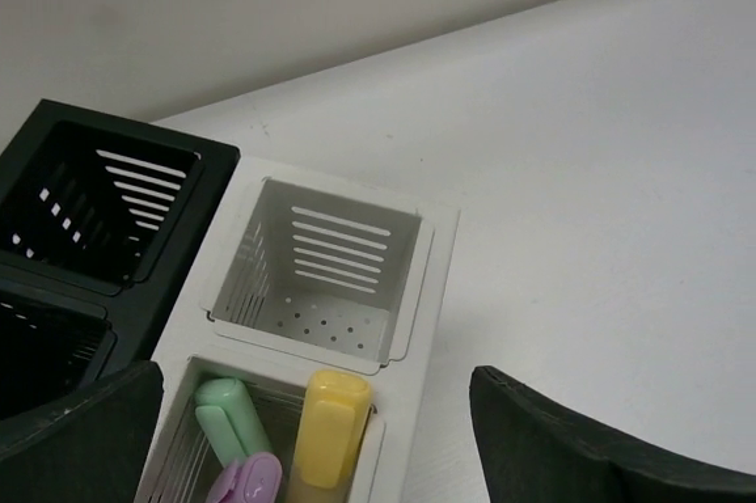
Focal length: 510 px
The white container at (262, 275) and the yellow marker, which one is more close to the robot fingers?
Looking at the white container at (262, 275) and the yellow marker, the one closer to the robot's fingers is the yellow marker.
